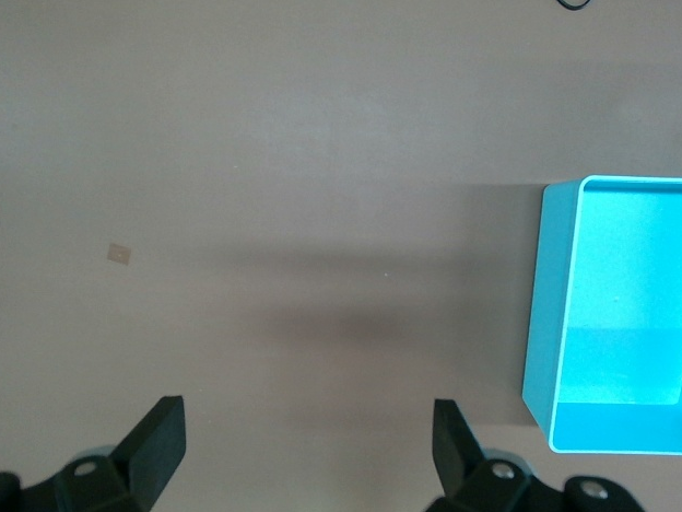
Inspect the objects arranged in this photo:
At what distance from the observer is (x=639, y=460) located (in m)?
0.602

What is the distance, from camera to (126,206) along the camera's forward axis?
1.791 ft

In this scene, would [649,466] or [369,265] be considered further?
[649,466]

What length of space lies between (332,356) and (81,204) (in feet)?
1.268

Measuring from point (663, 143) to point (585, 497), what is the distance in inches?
23.42

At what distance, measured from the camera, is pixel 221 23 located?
0.508 metres

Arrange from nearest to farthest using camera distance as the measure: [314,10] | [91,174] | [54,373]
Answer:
[314,10], [91,174], [54,373]

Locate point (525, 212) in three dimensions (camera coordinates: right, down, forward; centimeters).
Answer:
(23.8, -5.6, 54.5)

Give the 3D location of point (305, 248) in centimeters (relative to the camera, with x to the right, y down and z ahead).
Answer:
(-4.6, -0.9, 55.4)

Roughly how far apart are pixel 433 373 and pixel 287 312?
217 mm

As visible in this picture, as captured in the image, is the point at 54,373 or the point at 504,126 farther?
the point at 54,373

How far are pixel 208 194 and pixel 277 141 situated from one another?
111 millimetres

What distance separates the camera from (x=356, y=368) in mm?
581

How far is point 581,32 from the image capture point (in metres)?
0.508

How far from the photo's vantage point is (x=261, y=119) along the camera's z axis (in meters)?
0.527

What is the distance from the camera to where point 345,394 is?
58.8 centimetres

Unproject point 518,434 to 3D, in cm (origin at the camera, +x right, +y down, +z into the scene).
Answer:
(25.2, 25.4, 59.7)

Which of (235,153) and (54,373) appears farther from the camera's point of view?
(54,373)

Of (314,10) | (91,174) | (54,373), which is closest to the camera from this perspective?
(314,10)

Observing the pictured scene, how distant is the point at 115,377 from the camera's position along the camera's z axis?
0.586m

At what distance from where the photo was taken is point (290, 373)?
58.3cm

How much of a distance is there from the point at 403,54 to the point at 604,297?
412mm

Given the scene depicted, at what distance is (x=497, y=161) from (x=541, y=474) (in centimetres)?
45.1
